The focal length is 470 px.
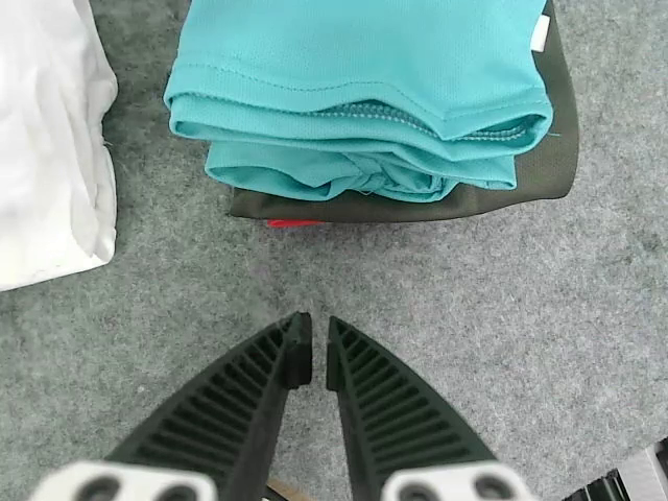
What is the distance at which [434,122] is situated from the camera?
0.182 meters

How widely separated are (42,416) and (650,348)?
1.018 feet

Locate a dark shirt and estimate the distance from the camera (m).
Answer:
[438,204], 0.212 m

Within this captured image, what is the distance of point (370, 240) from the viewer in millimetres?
239

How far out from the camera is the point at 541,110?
0.170 metres

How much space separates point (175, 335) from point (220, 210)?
61 mm

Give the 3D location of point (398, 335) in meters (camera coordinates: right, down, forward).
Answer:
(0.027, 0.043, 0.237)

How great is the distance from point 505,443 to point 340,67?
0.655ft

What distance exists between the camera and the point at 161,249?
21.7 cm

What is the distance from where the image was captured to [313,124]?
17.4cm

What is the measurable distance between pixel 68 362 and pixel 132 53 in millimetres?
144

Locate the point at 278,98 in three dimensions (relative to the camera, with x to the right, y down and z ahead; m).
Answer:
(-0.025, -0.057, 0.175)

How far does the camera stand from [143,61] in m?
0.224

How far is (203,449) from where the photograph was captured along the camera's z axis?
0.281 ft

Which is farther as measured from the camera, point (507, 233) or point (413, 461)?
point (507, 233)

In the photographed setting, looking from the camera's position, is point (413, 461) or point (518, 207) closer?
point (413, 461)

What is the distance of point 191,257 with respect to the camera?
0.220 metres

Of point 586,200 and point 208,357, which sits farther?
point 586,200

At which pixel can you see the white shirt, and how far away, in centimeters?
[46,158], 19.1 centimeters
